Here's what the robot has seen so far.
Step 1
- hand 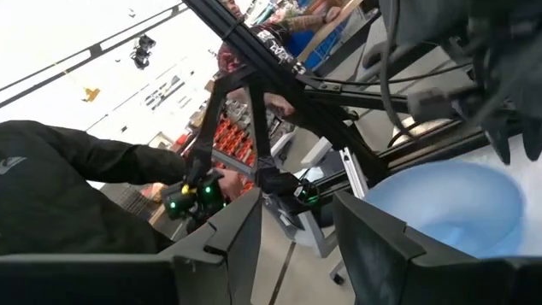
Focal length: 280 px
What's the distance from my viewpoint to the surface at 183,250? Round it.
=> The z-distance from the camera to the surface at 183,250 is 6 centimetres.
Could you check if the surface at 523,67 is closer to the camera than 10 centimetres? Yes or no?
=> No.
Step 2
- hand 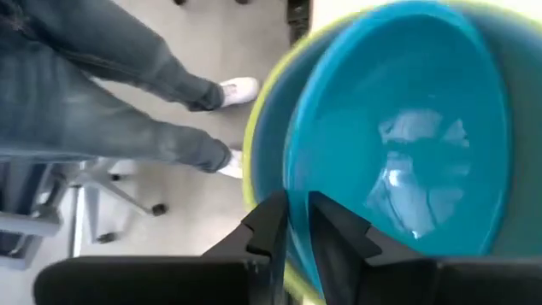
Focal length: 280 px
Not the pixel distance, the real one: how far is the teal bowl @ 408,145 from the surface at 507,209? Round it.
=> Taking depth into account, the teal bowl @ 408,145 and the surface at 507,209 are 6 centimetres apart.
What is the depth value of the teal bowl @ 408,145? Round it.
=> Looking through the camera, the teal bowl @ 408,145 is about 16 centimetres away.
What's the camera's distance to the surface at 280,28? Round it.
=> The estimated depth of the surface at 280,28 from the camera is 108 centimetres.
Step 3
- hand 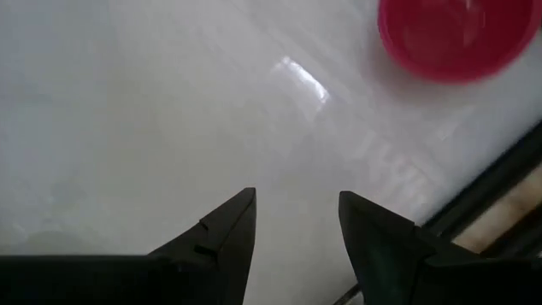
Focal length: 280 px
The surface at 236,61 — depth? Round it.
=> The distance between the camera and the surface at 236,61 comes out to 28 centimetres.
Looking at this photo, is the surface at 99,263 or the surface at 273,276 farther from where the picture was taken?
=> Of the surface at 99,263 and the surface at 273,276, the one with the larger depth is the surface at 273,276.
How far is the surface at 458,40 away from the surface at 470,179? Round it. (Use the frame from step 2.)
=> The vector from the surface at 458,40 to the surface at 470,179 has a length of 8 centimetres.
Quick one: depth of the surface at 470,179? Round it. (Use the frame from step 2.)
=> The distance from the camera to the surface at 470,179 is 16 centimetres.
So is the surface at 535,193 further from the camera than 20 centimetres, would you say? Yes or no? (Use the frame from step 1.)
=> Yes.
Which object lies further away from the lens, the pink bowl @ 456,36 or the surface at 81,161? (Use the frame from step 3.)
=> Between the pink bowl @ 456,36 and the surface at 81,161, the more distant from the lens is the surface at 81,161.
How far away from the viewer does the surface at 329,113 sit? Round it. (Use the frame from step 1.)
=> The z-distance from the camera to the surface at 329,113 is 48 centimetres.
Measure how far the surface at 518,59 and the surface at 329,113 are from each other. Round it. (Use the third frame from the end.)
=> The vector from the surface at 518,59 to the surface at 329,113 has a length of 27 centimetres.
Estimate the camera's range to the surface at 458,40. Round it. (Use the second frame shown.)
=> The surface at 458,40 has a depth from the camera of 13 centimetres.
